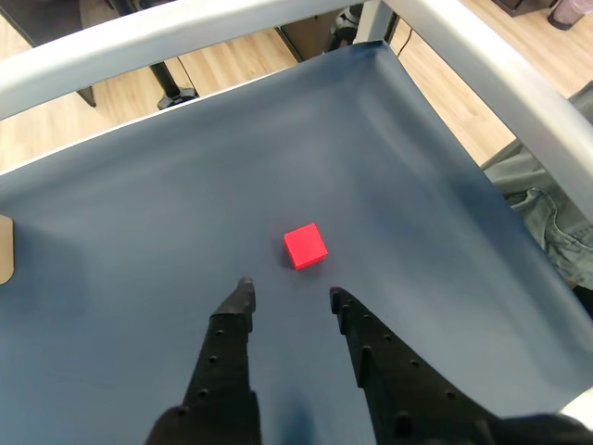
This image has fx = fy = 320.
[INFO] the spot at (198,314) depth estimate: 20.3 cm
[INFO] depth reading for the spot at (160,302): 20.6 cm
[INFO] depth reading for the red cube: 20.1 cm
